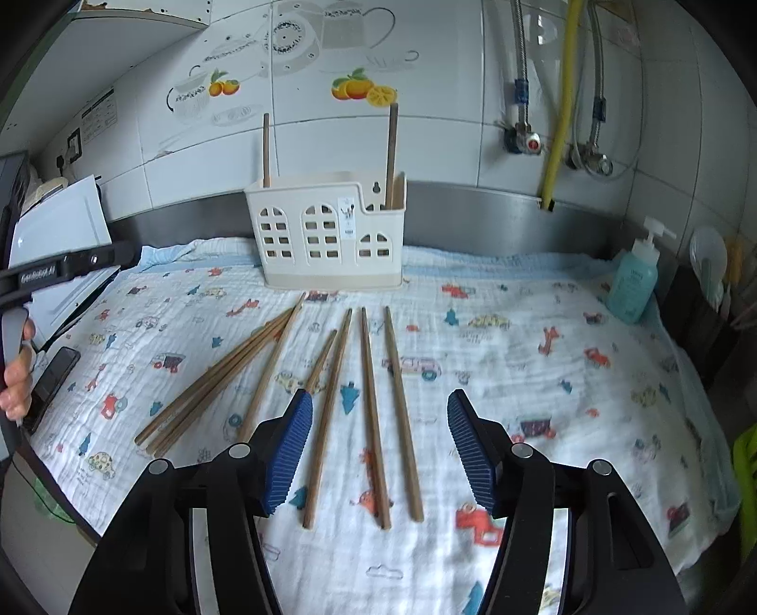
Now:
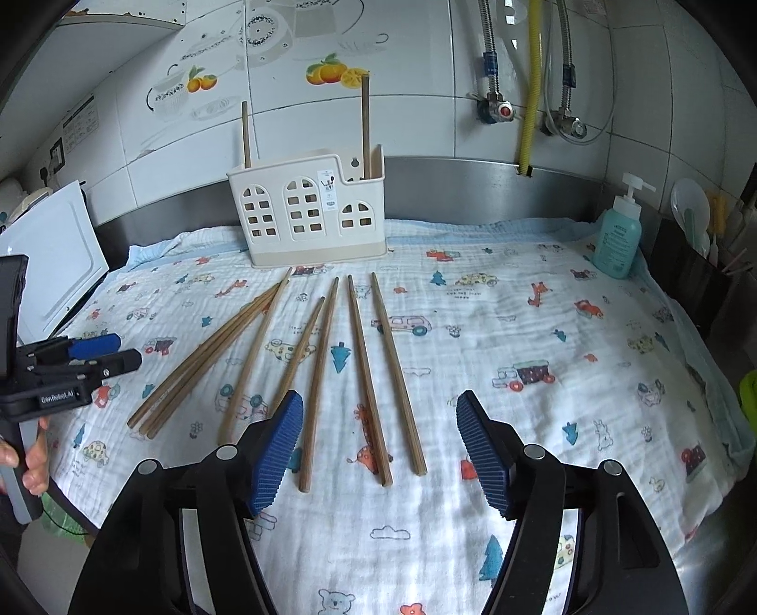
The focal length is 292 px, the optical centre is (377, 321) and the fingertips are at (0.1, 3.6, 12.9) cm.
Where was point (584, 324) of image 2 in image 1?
[591, 375]
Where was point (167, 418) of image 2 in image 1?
[175, 441]
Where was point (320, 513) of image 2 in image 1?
[321, 548]
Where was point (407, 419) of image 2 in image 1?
[410, 466]
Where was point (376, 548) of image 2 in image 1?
[371, 584]
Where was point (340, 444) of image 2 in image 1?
[344, 486]
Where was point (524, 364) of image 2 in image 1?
[528, 417]
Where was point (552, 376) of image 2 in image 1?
[553, 431]
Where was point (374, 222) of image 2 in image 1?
[392, 254]
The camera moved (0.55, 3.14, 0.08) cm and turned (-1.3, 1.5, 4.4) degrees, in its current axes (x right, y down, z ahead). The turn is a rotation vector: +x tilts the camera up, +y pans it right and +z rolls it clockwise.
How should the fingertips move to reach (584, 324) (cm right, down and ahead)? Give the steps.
Same point in image 1: (591, 375)
Lens distortion: too large to triangulate
Depth by eye ≈ 25.5 cm
Right of the camera ≈ 22.1 cm
Down from the camera ≈ 0.2 cm
From the fingertips = (right, down, depth) − fingertips = (22.1, 0.2, 25.5) − (0.1, 3.6, 12.9) = (22.0, -3.4, 12.6) cm
Between the fingers? no
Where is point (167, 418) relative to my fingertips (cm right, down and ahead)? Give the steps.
Same point in image 1: (175, 441)
Lens distortion: too large to triangulate
Depth by eye ≈ 19.4 cm
Right of the camera ≈ -18.2 cm
Down from the camera ≈ 8.4 cm
From the fingertips = (right, down, depth) − fingertips = (-18.2, 8.4, 19.4) − (0.1, 3.6, 12.9) = (-18.3, 4.8, 6.5) cm
Between the fingers? no
